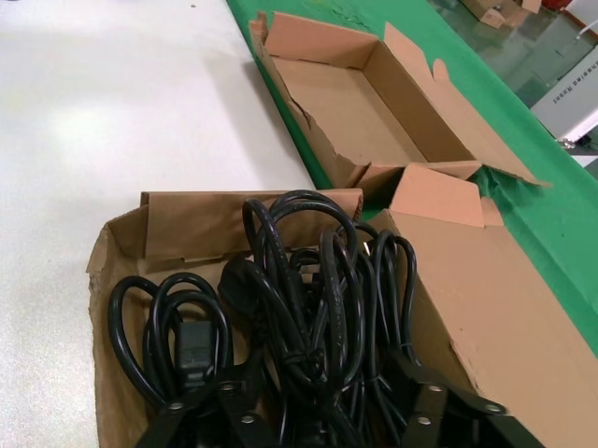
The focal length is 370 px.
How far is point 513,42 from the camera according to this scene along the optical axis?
414.8 cm

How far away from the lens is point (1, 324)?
0.685ft

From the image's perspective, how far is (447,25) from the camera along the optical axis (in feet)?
2.846

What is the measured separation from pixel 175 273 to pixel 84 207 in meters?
0.086

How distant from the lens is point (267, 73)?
0.422 meters

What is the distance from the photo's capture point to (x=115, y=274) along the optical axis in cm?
22.3

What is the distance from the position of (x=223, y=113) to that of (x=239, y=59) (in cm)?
11.1

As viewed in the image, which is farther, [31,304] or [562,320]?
[562,320]

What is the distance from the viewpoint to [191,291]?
9.05 inches

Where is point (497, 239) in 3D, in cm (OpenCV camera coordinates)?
(22.9, 1.5, 42.3)

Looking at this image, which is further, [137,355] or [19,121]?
[19,121]

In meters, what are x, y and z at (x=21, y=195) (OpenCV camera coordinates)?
(-0.198, -0.022, 0.256)

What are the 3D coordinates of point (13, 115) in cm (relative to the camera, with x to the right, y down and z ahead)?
(-23.1, -8.9, 29.0)

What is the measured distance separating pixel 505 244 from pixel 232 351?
35.3 cm

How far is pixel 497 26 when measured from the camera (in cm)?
429.2

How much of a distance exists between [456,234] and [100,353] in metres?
0.333

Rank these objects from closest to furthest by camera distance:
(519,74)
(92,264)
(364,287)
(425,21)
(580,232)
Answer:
(92,264) → (364,287) → (580,232) → (425,21) → (519,74)

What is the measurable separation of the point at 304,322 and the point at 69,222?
184 millimetres

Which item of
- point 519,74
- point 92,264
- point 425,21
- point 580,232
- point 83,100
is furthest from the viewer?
point 519,74

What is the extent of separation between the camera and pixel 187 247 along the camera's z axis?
0.825 feet

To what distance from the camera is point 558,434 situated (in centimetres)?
27.9

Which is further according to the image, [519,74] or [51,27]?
[519,74]

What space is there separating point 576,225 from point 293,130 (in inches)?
17.38
